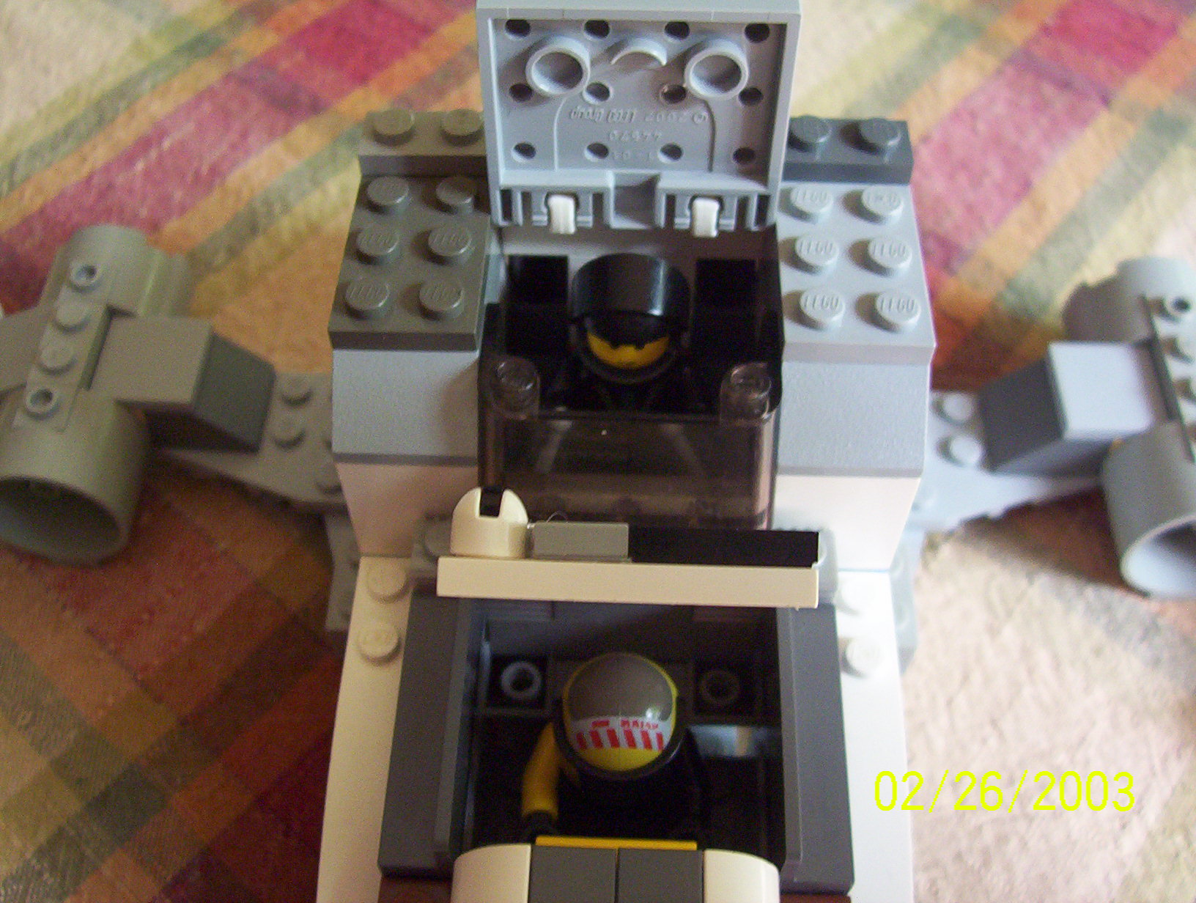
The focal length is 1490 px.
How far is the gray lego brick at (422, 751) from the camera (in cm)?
16.3
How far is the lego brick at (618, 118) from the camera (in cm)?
15.8
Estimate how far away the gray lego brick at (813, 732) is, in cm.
16.2
